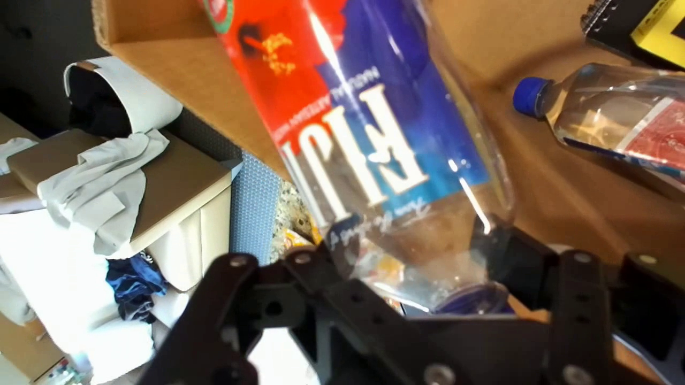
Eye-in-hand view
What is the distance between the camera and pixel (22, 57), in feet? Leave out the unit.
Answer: 7.8
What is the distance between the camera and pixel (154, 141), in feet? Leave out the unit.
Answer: 6.6
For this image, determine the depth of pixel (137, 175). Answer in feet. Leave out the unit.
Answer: 6.1
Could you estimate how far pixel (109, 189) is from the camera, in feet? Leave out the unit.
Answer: 5.7
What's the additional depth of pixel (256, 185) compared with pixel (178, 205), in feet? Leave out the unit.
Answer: 1.1
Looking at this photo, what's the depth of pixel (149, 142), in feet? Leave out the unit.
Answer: 6.5
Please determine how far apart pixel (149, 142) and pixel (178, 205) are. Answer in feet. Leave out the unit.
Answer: 1.3
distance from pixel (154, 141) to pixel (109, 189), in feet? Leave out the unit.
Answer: 1.2
